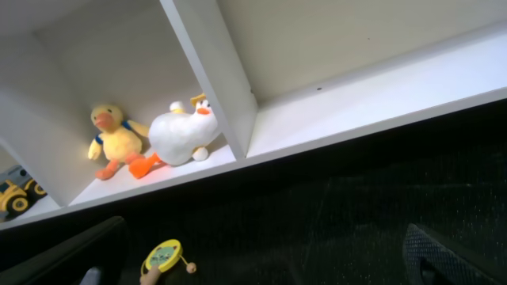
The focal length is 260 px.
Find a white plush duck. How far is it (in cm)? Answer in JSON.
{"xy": [184, 131], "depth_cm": 34.8}
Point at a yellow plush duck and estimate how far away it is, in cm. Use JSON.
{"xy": [122, 143], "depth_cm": 45.1}
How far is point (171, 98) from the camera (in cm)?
45.6
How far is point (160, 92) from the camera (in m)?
0.452
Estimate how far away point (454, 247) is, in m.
0.072
